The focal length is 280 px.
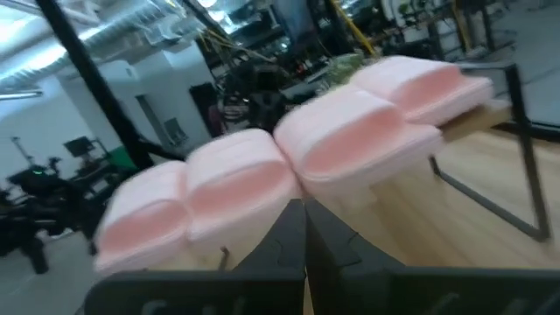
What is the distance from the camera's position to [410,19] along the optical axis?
4.040 m

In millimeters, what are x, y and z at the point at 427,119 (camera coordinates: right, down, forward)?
(120, -32, 226)

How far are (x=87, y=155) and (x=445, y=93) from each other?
6473mm

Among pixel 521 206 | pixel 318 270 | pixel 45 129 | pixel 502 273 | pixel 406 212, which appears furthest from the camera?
pixel 45 129

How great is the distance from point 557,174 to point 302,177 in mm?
345

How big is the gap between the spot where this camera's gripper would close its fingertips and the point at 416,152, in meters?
0.110

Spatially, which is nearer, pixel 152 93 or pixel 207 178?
pixel 207 178

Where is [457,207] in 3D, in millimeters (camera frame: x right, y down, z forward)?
(235, 63, 368)

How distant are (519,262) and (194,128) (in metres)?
4.992

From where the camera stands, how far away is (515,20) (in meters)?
4.168

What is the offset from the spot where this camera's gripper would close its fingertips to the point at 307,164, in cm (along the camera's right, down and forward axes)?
(1.3, -1.4, 11.6)

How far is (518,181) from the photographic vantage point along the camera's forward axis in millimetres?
363

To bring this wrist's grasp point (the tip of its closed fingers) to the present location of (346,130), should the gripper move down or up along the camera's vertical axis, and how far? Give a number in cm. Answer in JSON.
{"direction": "up", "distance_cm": 4.1}

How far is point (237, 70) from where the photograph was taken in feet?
2.014

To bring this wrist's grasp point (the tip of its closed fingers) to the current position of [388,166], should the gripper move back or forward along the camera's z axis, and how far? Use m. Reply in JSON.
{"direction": "forward", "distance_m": 0.073}

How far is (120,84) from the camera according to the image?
184.39 inches

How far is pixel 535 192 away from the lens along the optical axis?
26.2 cm

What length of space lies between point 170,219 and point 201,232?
0.195ft

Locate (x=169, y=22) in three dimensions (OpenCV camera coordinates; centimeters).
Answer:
(-173.8, -221.1, 453.7)

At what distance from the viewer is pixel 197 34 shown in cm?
460.9

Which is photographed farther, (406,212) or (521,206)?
(406,212)

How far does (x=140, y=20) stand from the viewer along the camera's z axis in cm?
449.5

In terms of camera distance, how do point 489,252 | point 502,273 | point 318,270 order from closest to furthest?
point 502,273
point 318,270
point 489,252

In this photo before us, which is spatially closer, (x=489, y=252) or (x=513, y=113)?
(x=513, y=113)

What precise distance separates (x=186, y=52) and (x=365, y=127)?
5.004 metres

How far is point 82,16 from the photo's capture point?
408.9 centimetres

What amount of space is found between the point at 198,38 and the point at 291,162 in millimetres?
4976
